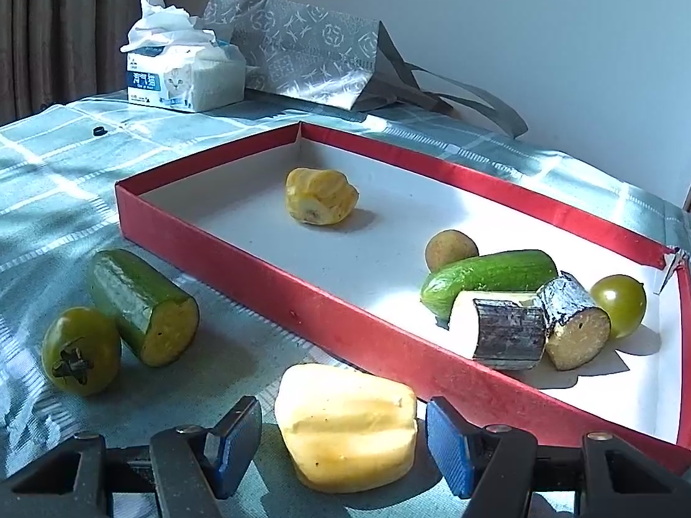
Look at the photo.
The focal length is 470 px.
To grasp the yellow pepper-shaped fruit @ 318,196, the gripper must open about 4.6 cm.
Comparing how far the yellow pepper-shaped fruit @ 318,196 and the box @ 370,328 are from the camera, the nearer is the box.
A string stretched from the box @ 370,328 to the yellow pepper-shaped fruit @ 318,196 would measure 12.5 cm.
